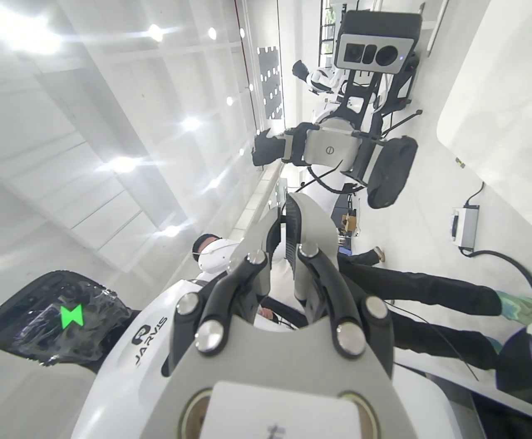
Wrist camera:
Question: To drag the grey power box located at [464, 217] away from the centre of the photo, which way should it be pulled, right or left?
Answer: right

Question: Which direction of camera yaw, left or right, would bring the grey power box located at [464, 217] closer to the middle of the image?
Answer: right

